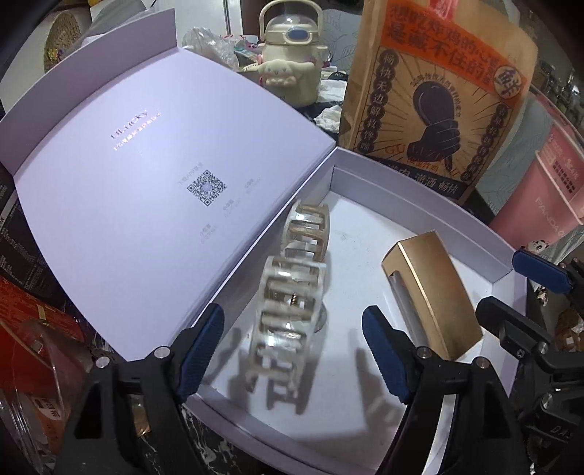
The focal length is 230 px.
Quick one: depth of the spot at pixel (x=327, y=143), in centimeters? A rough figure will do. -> Estimated at 17 cm.
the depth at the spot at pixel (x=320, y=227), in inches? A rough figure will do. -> Roughly 6 in.
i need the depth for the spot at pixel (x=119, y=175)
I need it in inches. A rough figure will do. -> Approximately 4 in.
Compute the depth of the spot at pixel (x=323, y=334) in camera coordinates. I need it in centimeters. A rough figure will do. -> Estimated at 16 cm.
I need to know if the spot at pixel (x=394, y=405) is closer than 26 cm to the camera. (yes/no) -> yes
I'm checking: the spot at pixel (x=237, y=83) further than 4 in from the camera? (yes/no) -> yes
